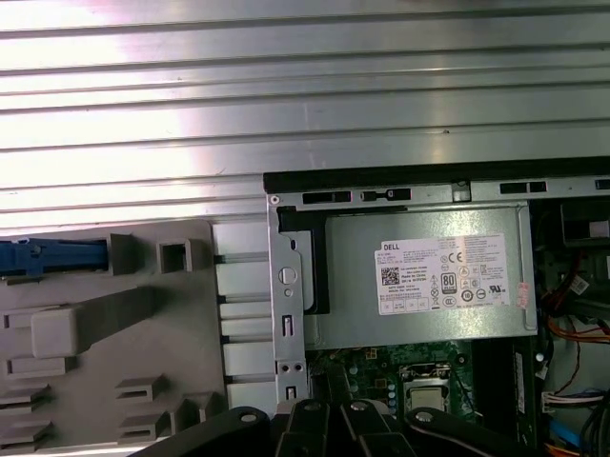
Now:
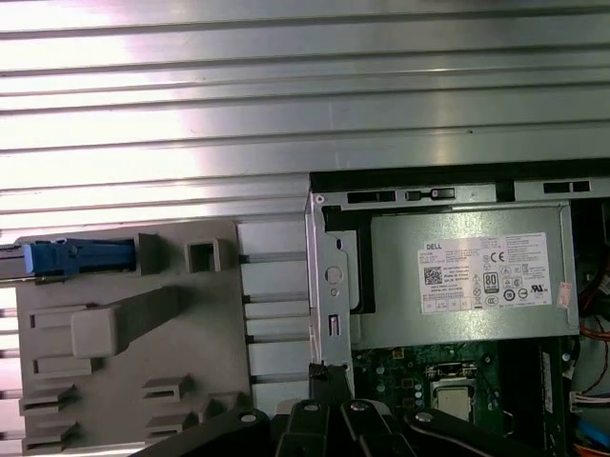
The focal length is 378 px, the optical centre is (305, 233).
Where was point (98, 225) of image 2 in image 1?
[74, 225]
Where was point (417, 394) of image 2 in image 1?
[391, 394]
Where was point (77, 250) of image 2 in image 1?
[41, 250]
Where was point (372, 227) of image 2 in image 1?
[327, 227]
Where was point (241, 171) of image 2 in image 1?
[217, 172]
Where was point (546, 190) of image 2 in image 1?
[502, 191]
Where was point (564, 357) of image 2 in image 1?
[538, 357]
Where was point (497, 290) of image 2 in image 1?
[454, 291]
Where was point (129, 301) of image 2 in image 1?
[94, 301]
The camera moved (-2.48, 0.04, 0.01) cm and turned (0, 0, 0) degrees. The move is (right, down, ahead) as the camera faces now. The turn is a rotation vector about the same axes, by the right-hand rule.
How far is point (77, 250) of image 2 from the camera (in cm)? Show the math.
Same point in image 1: (41, 250)
Lens distortion: small
Without the rotation = (41, 250) rotated by (0, 0, 0) degrees = (41, 250)
Shift in x = 41 - 77 = -36 px
Pixels from centre = 41 - 305 = -264 px
Depth = (focal length * move right - pixels from centre * move ahead) / shift = (378 * (-2.48) - (-264) * 0.01) / (-36) = (-937.44 - (-2.64)) / (-36) = -934.8 / (-36) = 26.0 cm
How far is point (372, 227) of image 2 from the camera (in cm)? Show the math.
Same point in image 1: (327, 227)
Lens distortion: small
Without the rotation = (327, 227) rotated by (0, 0, 0) degrees = (327, 227)
Shift in x = 327 - 372 = -45 px
Pixels from centre = 327 - 305 = 22 px
Depth = (focal length * move right - pixels from centre * move ahead) / shift = (378 * (-2.48) - 22 * 0.01) / (-45) = (-937.44 - 0.22) / (-45) = -937.66 / (-45) = 20.8 cm
